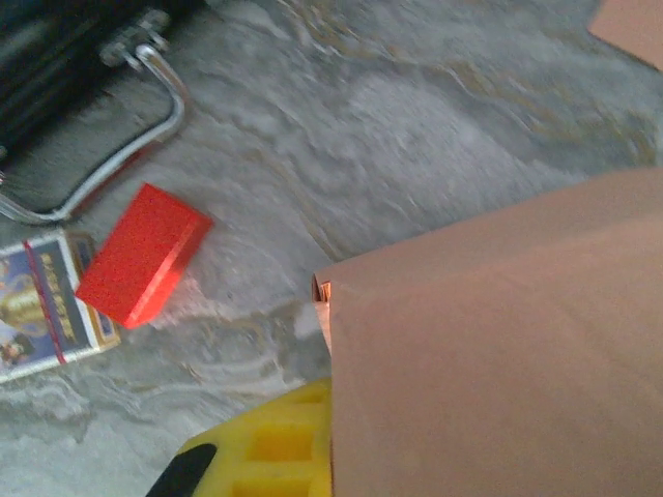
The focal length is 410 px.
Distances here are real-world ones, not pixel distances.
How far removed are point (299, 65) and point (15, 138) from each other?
0.138m

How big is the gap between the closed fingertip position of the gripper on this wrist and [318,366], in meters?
0.121

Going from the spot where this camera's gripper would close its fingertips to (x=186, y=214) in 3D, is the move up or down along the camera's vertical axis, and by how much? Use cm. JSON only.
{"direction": "up", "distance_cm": 5.0}

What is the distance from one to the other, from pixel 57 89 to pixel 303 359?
16.8 cm

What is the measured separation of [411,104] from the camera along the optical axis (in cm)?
21.4

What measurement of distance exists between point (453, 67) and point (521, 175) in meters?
0.068

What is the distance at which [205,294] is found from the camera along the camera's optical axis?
20.9cm

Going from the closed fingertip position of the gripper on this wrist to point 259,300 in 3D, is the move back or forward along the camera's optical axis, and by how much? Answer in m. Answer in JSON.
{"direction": "forward", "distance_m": 0.117}

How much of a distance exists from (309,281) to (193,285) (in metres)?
0.060

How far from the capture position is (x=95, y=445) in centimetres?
20.7

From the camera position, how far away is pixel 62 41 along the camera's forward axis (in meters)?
0.158

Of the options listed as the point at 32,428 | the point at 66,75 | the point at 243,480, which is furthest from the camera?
the point at 32,428

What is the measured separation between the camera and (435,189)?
0.701 ft

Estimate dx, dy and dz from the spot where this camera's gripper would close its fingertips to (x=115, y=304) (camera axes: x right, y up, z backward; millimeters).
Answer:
(-99, 10, -86)

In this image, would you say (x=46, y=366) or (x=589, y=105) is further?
(x=589, y=105)

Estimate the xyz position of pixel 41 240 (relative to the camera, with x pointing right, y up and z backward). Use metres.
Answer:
(-0.139, 0.004, -0.189)

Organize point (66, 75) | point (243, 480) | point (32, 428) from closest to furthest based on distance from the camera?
point (243, 480)
point (66, 75)
point (32, 428)

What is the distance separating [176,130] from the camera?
20.9 cm

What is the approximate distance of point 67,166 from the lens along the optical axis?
8.14 inches

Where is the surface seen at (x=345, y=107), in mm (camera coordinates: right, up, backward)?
(5, 74, -213)

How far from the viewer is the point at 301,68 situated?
0.696ft

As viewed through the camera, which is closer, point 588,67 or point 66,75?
point 66,75

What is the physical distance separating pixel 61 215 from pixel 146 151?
2.02 inches

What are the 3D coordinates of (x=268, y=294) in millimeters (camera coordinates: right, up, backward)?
(-35, -23, -210)

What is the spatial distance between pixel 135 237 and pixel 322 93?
117 millimetres

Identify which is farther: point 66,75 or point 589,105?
point 589,105

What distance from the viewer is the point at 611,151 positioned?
216 millimetres
